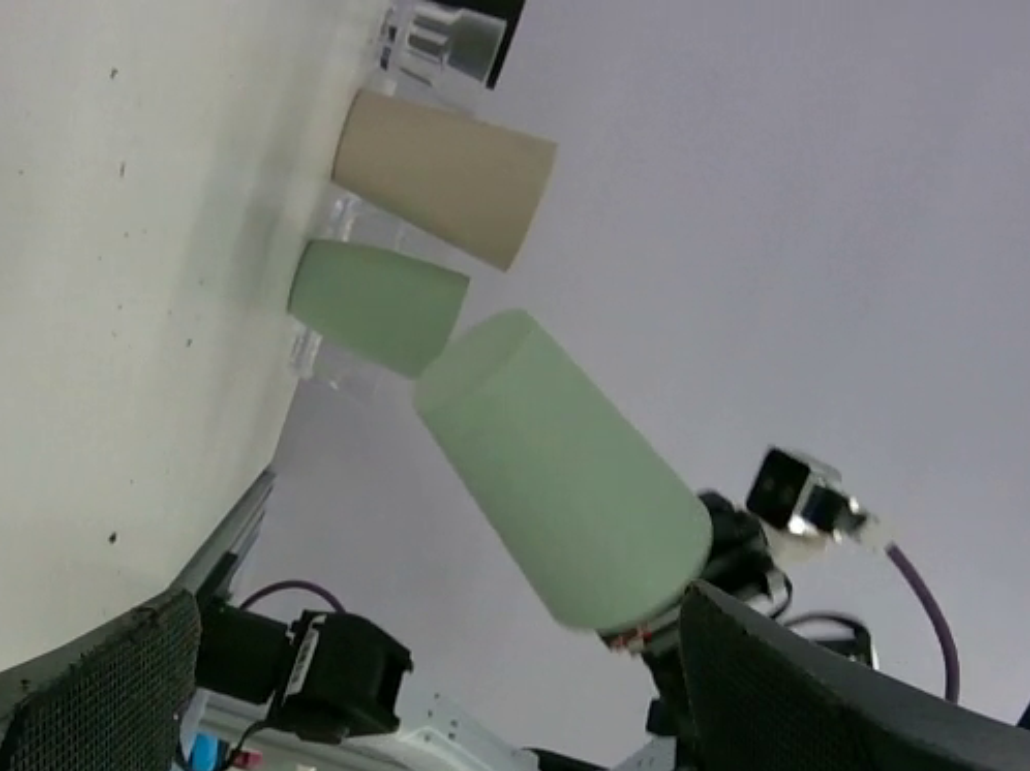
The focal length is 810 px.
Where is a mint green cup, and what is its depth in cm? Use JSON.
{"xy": [389, 304], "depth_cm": 51.2}
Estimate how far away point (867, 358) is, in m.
0.840
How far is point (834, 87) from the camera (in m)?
0.768
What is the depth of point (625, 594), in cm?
35.5
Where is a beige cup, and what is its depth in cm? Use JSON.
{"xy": [462, 176], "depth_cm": 49.5}
